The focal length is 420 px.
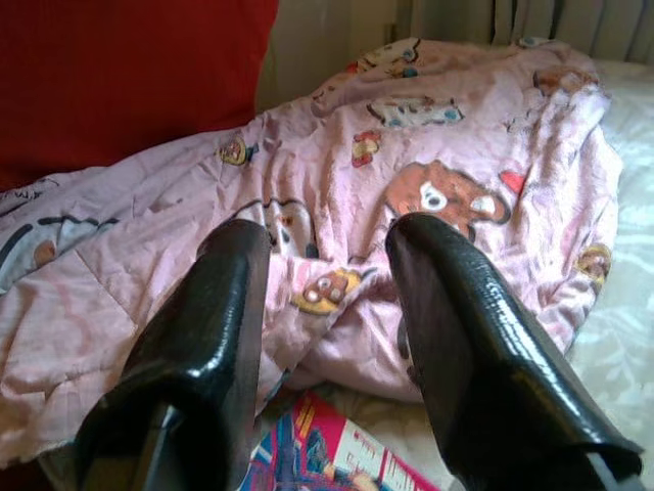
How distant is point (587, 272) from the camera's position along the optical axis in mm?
515

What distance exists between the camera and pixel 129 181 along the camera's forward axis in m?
0.659

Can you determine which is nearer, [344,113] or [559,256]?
[559,256]

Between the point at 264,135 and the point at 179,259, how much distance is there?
1.152 feet

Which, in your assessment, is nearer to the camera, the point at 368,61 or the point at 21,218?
the point at 21,218

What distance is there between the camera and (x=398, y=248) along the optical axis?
10.0 centimetres

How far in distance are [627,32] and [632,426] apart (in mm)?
1151

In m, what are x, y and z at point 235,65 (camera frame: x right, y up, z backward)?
(-0.166, 0.330, -0.768)

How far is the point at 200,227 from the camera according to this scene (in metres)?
0.629

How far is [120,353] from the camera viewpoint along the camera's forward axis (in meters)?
0.408

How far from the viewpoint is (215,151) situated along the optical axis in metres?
0.769

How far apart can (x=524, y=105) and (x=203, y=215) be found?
697 mm

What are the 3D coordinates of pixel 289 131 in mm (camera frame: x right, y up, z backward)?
(-69, 222, -827)

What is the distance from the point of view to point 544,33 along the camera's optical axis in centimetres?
120.1

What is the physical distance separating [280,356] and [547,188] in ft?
1.688

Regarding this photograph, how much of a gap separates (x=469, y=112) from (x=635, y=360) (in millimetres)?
593

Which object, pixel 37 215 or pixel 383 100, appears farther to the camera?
pixel 383 100

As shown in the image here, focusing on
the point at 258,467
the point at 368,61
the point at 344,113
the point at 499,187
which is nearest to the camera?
the point at 258,467

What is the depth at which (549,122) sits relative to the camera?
795 mm

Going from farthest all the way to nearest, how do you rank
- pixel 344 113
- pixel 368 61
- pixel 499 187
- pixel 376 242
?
pixel 368 61 → pixel 344 113 → pixel 499 187 → pixel 376 242

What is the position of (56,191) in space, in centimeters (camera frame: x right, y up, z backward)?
(-40.3, 7.5, -61.6)

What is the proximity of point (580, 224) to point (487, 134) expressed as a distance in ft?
0.947

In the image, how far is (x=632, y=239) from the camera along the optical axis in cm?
58.6
